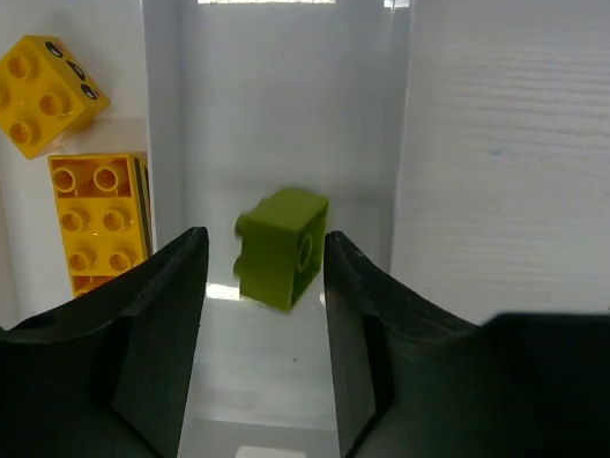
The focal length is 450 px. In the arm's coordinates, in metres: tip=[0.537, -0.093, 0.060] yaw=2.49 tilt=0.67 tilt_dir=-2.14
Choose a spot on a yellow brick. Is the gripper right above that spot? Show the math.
Yellow brick: pixel (38, 94)
Going straight down, the gripper lands at: (262, 239)
Offset right in the picture ≈ -0.079 m
Offset up in the picture ≈ 0.047 m
Picture right, in the arm's axes = (cos(yaw), sin(yaw)) = (cos(2.49), sin(2.49)) = (-0.795, 0.606)
Picture up, in the arm's axes = (-sin(yaw), cos(yaw)) = (-0.606, -0.795)
Move = offset right × picture right + offset up × picture up = -0.079 × (-0.795, 0.606) + 0.047 × (-0.606, -0.795) = (0.034, -0.085) m
New position = tip + move = (0.537, -0.093) + (0.034, -0.085) = (0.571, -0.178) m
Length of the move = √(0.034² + (-0.085)²) = 0.092 m
Lined up (within 0.02 m)? 0.092 ≥ 0.02, so no
